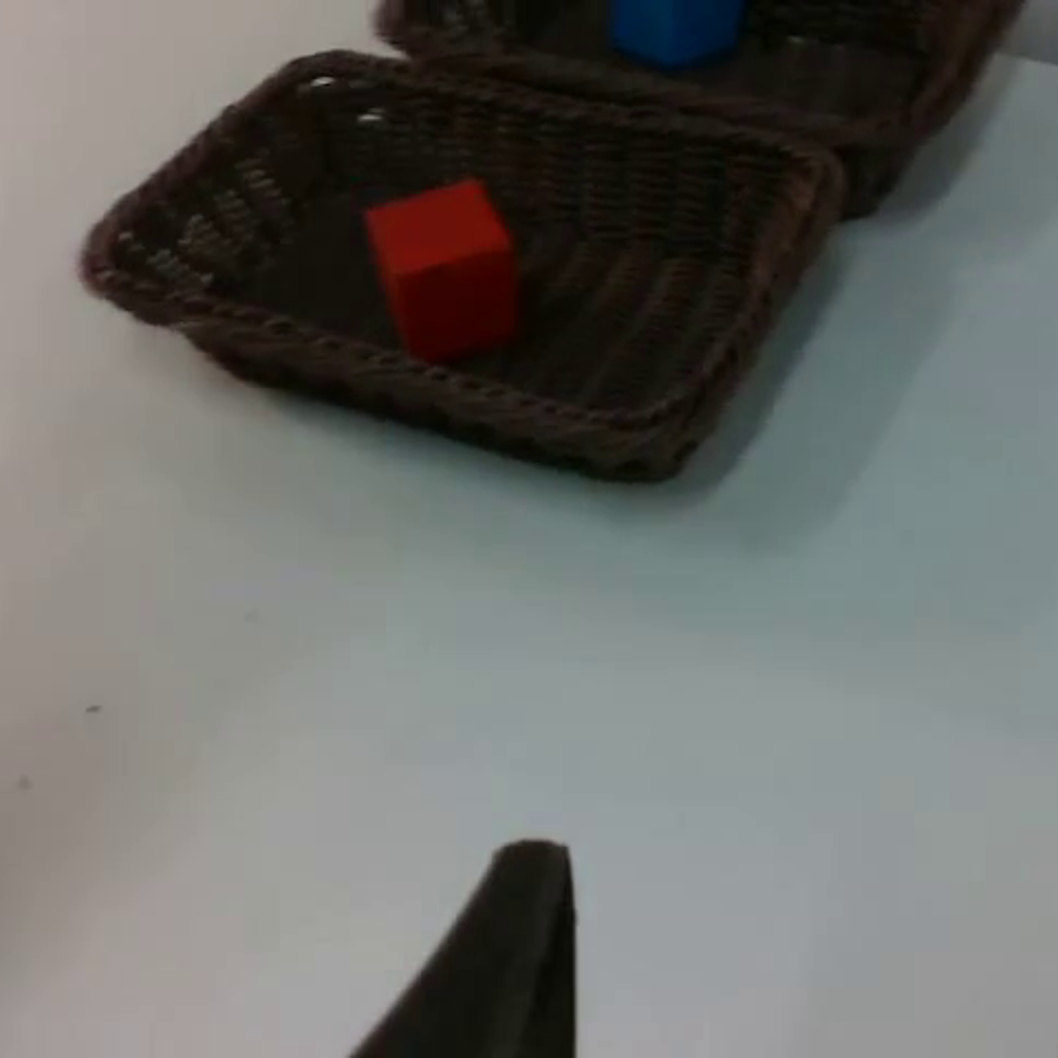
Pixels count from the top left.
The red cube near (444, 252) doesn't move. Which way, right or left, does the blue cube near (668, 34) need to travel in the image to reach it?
left
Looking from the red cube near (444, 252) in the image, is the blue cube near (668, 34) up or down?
up
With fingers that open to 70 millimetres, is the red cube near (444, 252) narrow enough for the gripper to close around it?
yes
